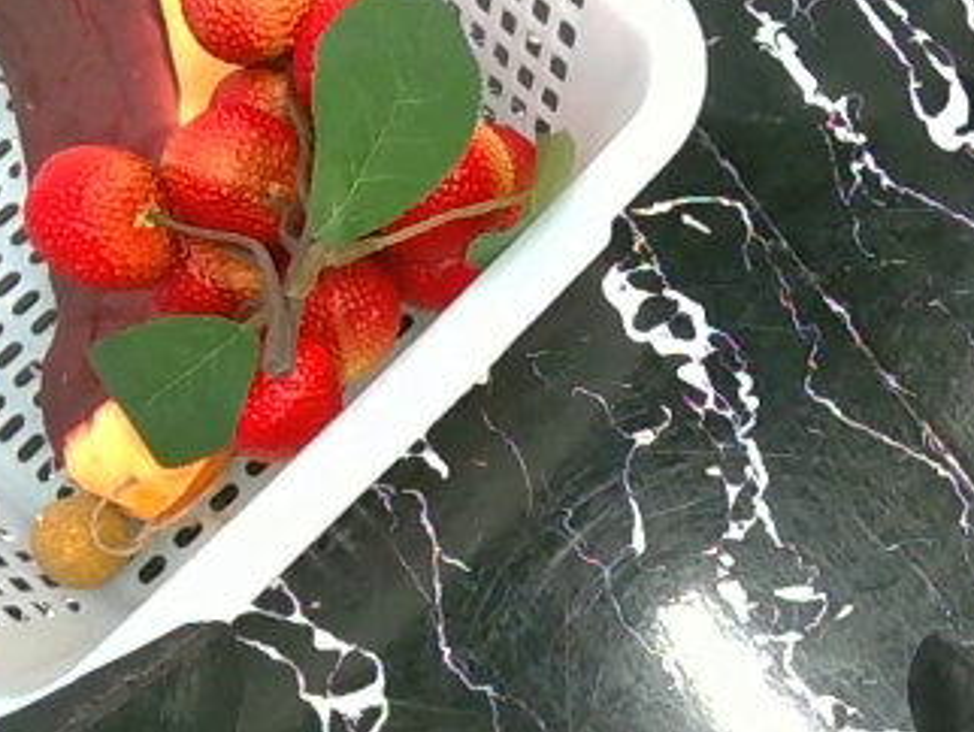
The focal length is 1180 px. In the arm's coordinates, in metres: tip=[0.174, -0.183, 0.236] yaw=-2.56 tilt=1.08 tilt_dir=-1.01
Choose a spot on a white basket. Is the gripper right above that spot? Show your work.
White basket: at (633, 55)
Where the gripper would land: (554, 715)
Offset right in the image ≈ 0.017 m
Offset up in the image ≈ 0.168 m
Image right, in the arm's axes = (cos(yaw), sin(yaw)) = (cos(-2.56), sin(-2.56)) = (-0.836, -0.549)
Image up, in the arm's axes = (-sin(yaw), cos(yaw)) = (0.549, -0.836)
Move = offset right × image right + offset up × image up = 0.017 × (-0.836, -0.549) + 0.168 × (0.549, -0.836) = (0.078, -0.150) m
Goal = tip + move = (0.174, -0.183) + (0.078, -0.150) = (0.252, -0.333) m
Length of the move = √(0.078² + (-0.150)²) = 0.169 m
Lined up (within 0.02 m)? 0.169 ≥ 0.02, so no
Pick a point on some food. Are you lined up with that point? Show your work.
Food: at (240, 164)
Where the gripper would land: (554, 715)
Offset right in the image ≈ -0.083 m
Offset up in the image ≈ 0.134 m
Image right, in the arm's axes = (cos(yaw), sin(yaw)) = (cos(-2.56), sin(-2.56)) = (-0.836, -0.549)
Image up, in the arm's axes = (-sin(yaw), cos(yaw)) = (0.549, -0.836)
Move = offset right × image right + offset up × image up = -0.083 × (-0.836, -0.549) + 0.134 × (0.549, -0.836) = (0.143, -0.066) m
Goal = tip + move = (0.174, -0.183) + (0.143, -0.066) = (0.317, -0.249) m
Length of the move = √(0.143² + (-0.066)²) = 0.157 m
Lined up (within 0.02 m)? 0.157 ≥ 0.02, so no
